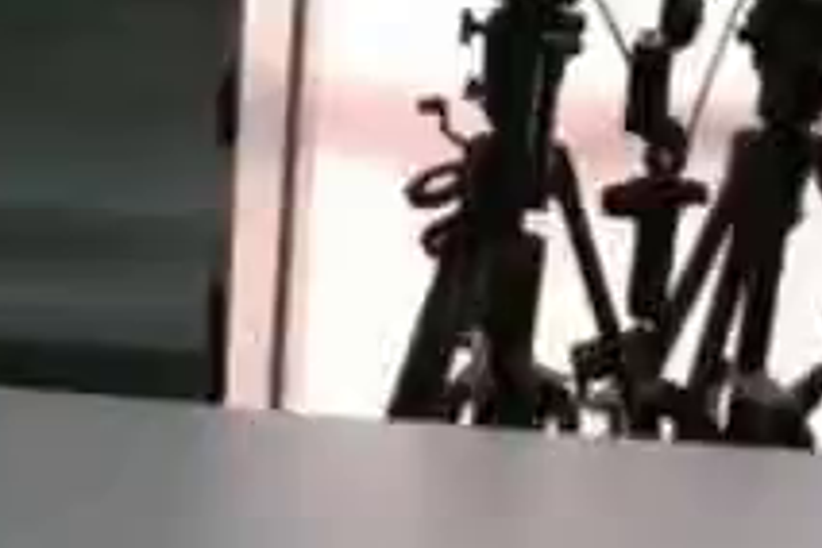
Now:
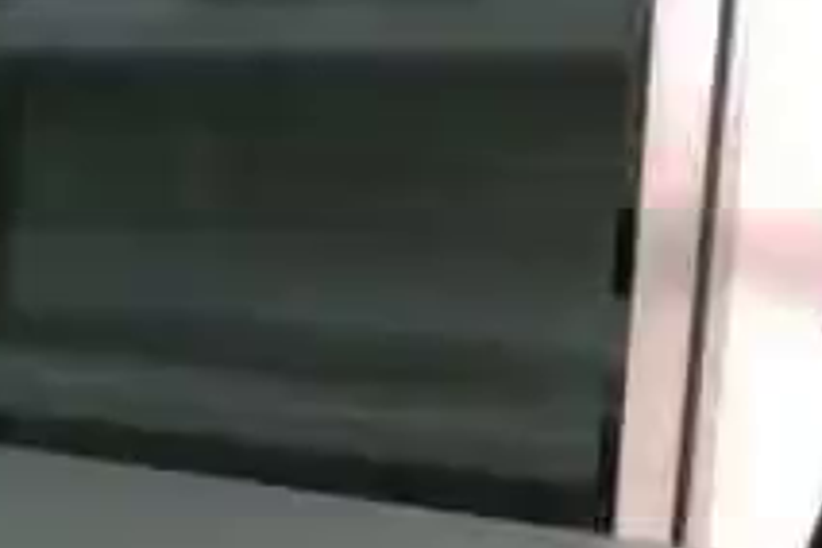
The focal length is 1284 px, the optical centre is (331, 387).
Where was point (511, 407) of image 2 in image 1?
[109, 277]
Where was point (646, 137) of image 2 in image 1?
[237, 9]
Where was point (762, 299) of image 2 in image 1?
[342, 164]
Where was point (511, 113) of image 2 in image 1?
out of view
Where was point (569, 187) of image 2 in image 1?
[155, 51]
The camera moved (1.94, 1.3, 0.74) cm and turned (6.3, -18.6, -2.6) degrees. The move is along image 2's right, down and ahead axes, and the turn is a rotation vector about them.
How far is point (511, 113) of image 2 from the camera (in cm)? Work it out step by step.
In image 1: out of view, so can't triangulate
Depth ≈ 141.9 cm
